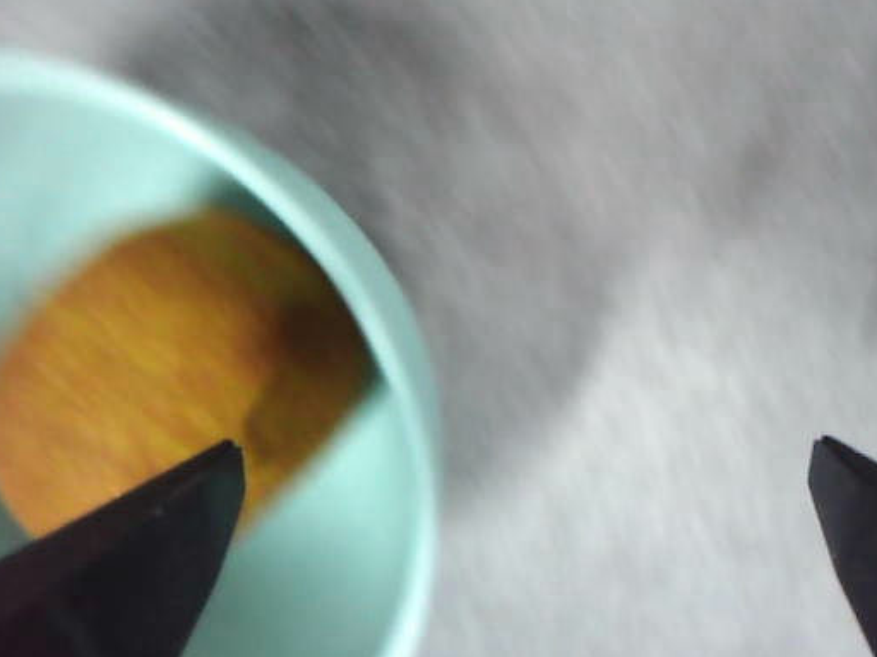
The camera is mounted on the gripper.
Checking: how far is the bowl at (84, 159) from my camera right now?
Roughly 5.3 inches
Align with the bowl at (84, 159): left or right?
Left
Please tell me how far I should go up or down in the tool frame to center on the bowl at (84, 159).
Up 1.7 inches
